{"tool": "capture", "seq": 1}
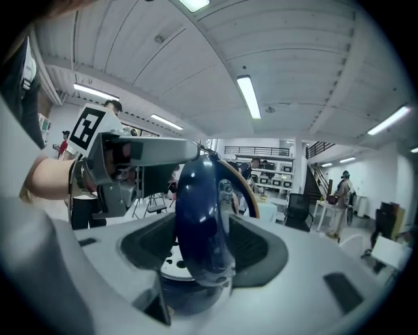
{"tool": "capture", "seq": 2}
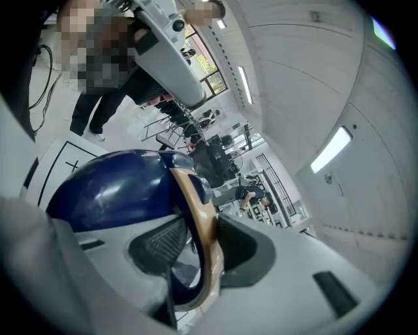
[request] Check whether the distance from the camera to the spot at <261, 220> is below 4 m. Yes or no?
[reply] yes
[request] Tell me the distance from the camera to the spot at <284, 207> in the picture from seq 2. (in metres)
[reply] 2.06
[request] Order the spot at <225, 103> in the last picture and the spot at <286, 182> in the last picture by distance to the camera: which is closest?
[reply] spot at <225, 103> in the last picture
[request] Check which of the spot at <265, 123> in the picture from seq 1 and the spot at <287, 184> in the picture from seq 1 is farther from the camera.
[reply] spot at <265, 123> in the picture from seq 1
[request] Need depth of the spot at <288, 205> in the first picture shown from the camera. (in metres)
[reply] 1.59
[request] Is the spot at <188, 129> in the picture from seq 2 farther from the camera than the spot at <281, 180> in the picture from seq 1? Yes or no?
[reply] no
